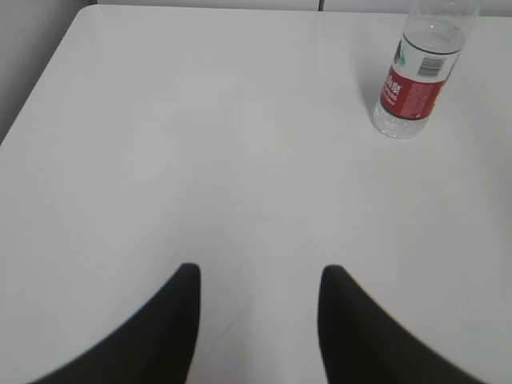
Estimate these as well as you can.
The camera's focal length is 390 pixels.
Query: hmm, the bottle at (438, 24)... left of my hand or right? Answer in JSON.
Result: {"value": "right"}
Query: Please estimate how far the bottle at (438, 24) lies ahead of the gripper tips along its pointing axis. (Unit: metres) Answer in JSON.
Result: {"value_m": 0.291}
